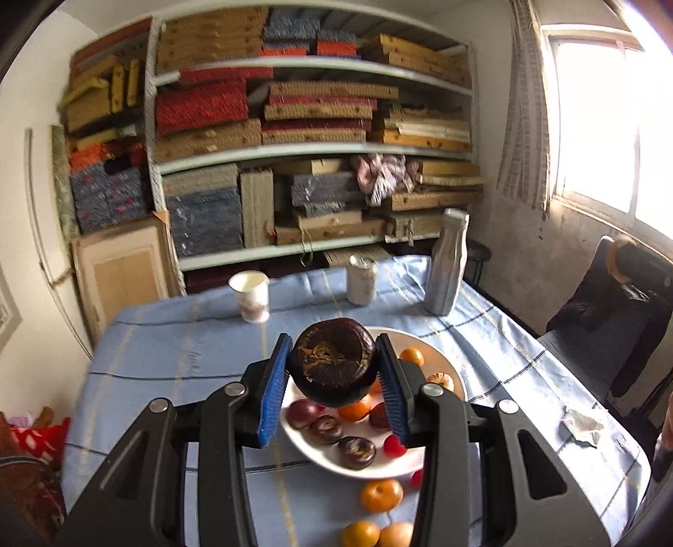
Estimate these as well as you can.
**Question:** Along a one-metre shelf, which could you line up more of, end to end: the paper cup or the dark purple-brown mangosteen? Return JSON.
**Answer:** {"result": "the dark purple-brown mangosteen"}

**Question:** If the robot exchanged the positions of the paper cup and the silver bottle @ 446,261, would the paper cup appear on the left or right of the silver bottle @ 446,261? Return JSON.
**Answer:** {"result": "right"}

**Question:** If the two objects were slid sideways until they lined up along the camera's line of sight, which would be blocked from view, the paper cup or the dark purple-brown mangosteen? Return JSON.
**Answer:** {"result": "the paper cup"}

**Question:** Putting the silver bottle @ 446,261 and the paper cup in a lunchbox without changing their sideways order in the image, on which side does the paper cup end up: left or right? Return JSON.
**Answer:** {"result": "left"}

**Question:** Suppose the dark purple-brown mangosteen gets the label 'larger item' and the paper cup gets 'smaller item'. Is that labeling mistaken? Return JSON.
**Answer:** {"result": "yes"}

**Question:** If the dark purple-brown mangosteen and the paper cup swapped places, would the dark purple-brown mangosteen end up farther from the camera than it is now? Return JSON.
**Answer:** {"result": "yes"}

